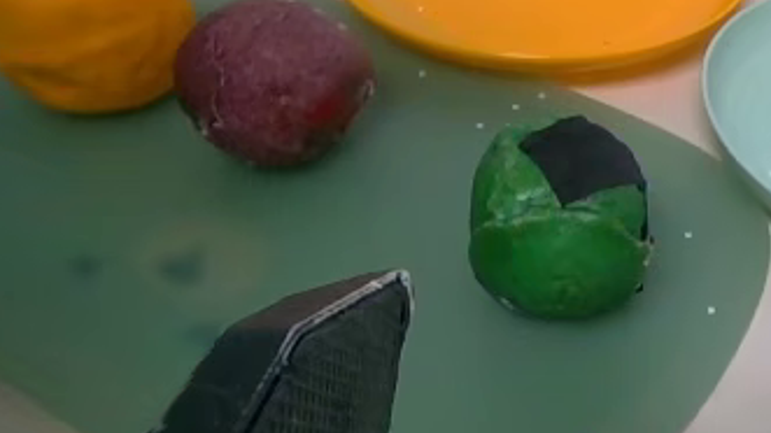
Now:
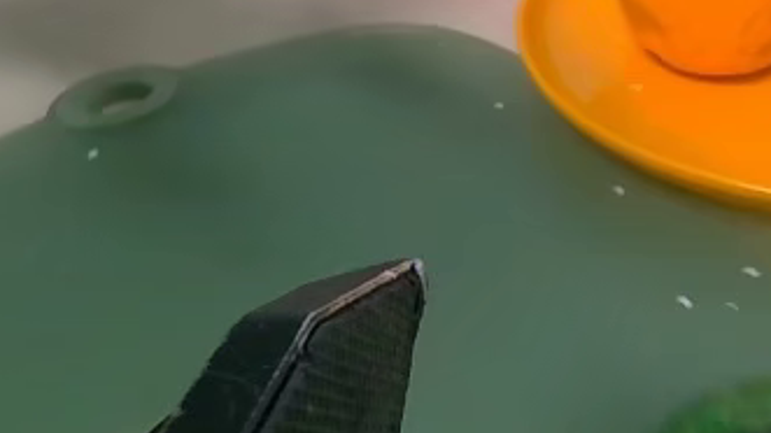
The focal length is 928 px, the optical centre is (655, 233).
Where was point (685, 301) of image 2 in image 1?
[480, 126]
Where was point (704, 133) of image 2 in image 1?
[472, 32]
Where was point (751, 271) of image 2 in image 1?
[516, 107]
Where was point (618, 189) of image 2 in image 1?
[421, 73]
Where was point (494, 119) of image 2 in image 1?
[327, 36]
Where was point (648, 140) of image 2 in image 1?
[437, 39]
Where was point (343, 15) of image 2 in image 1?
out of view
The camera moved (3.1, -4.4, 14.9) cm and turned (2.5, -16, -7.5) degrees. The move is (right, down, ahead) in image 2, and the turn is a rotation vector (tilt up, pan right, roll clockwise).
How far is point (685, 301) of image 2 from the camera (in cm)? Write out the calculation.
In image 1: (480, 126)
Lens distortion: small
Without the rotation = (480, 126) rotated by (-2.5, 16, 7.5) degrees = (753, 163)
Disparity in y = 163 - 301 = -138 px
Pixels from centre = 163 - 233 = -70 px
Depth = (focal length × move down - pixels from centre × move ahead) / disparity = (928 × (-4.4) - (-70) × 14.9) / (-138) = (-4083.2 - (-1043)) / (-138) = -3040.2 / (-138) = 22.0 cm
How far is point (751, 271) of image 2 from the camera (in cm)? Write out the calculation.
In image 1: (516, 107)
Lens distortion: small
Without the rotation = (516, 107) rotated by (-2.5, 16, 7.5) degrees = (791, 148)
Disparity in y = 148 - 271 = -123 px
Pixels from centre = 148 - 233 = -85 px
Depth = (focal length × move down - pixels from centre × move ahead) / disparity = (928 × (-4.4) - (-85) × 14.9) / (-123) = (-4083.2 - (-1266.5)) / (-123) = -2816.7 / (-123) = 22.9 cm
